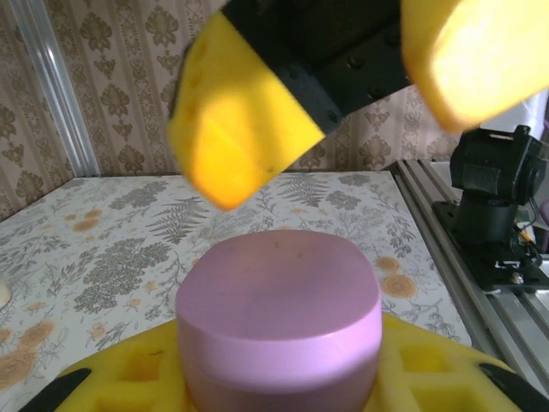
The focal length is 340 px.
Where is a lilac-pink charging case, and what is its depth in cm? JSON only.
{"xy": [279, 306], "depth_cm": 5.5}
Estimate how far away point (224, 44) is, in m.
0.104
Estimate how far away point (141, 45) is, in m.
0.675
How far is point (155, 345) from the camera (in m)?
0.069
